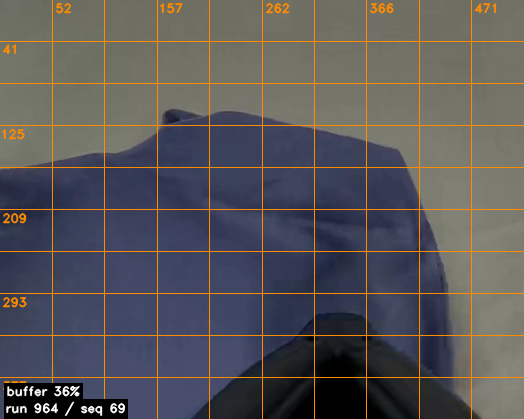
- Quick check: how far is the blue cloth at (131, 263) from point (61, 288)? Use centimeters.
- 5.0 cm
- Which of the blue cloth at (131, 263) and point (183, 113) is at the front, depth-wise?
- the blue cloth at (131, 263)
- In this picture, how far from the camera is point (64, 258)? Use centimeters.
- 19.5 cm
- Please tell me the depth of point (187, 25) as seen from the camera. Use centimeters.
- 38.4 cm
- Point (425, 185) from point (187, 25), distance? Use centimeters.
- 33.5 cm
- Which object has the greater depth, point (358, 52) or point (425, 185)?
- point (358, 52)
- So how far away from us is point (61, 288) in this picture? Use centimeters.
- 18.6 cm
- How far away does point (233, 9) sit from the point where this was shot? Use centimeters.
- 39.6 cm
